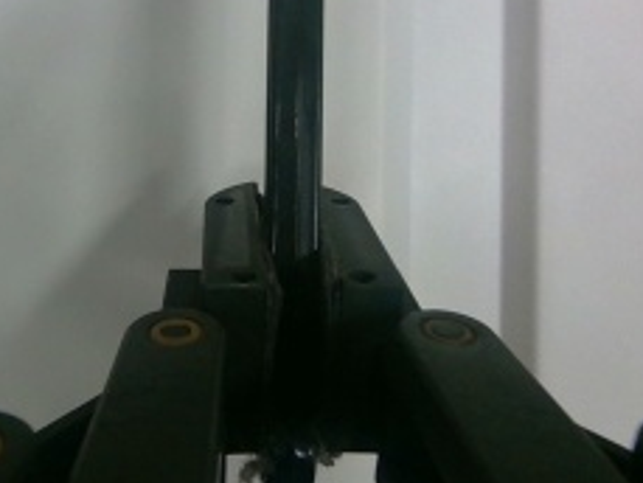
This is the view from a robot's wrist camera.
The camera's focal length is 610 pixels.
sensor-to-surface at (4, 400) distance: 16.1 cm
the surface at (71, 374) camera range: 16.4 cm
front-most of the surface at (591, 268), the surface at (293, 220): the surface at (293, 220)
camera range to the surface at (119, 217): 16.1 cm
the surface at (416, 287) z-depth: 17.9 cm
depth reading for the surface at (386, 4): 16.8 cm
